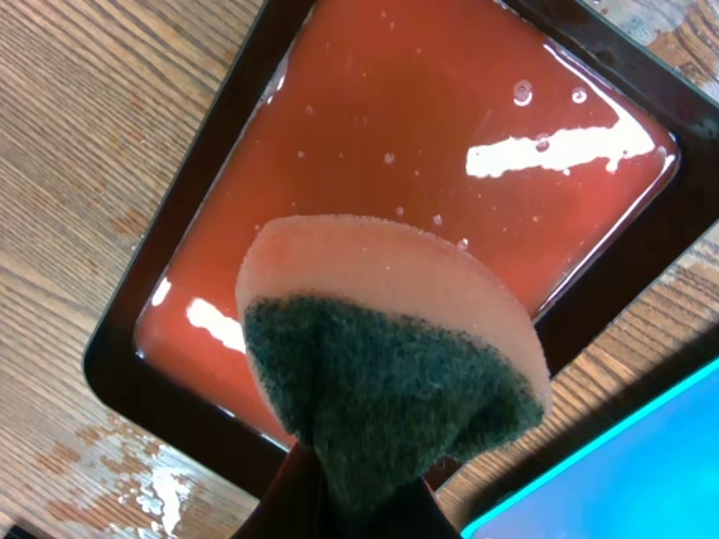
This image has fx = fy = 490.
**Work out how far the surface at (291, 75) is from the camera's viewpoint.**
8.6 inches

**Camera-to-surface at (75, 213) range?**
10.2 inches

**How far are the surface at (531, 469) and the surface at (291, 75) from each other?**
9.9 inches

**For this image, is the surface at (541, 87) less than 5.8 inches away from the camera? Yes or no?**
No

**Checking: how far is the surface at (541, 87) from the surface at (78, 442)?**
13.5 inches

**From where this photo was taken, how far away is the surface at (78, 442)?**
12.4 inches

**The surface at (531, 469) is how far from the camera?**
11.2 inches

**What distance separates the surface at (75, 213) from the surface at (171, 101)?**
3.4 inches

